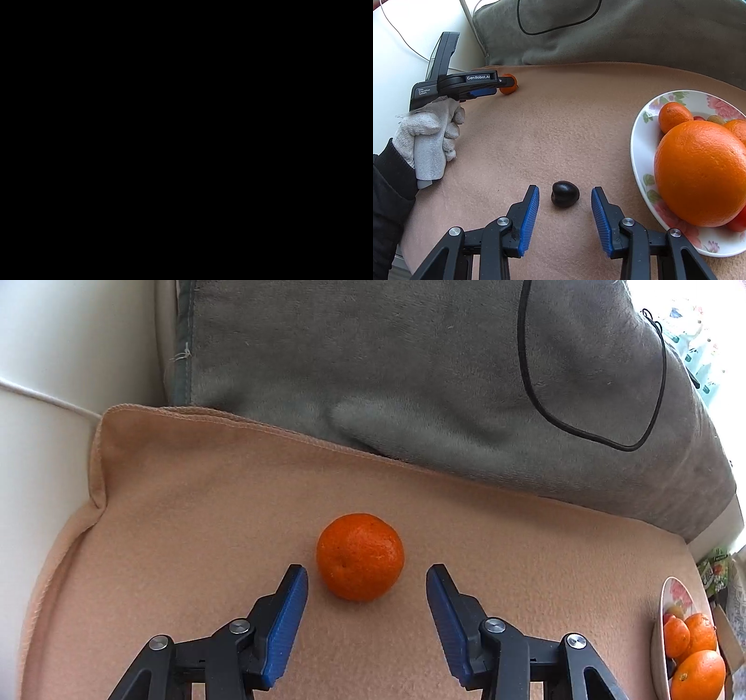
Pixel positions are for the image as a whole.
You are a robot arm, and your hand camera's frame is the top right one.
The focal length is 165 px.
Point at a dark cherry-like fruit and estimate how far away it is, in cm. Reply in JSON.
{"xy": [565, 197], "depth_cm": 12.8}
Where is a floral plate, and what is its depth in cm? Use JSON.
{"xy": [642, 129], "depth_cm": 13.6}
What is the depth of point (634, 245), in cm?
5.8
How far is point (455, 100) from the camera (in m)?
0.196
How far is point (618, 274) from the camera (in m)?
0.088
